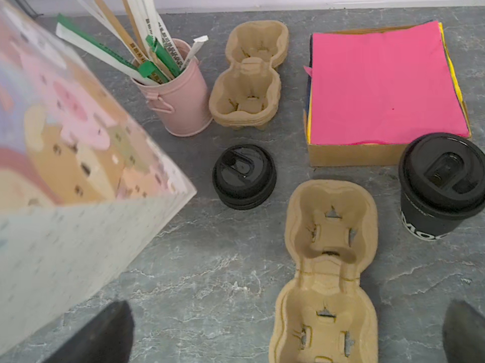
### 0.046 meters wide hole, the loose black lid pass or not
No.

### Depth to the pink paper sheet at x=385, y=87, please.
0.497 meters.

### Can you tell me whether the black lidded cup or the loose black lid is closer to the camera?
The black lidded cup.

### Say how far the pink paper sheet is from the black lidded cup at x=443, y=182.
0.197 meters.

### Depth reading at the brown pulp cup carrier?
0.369 meters.

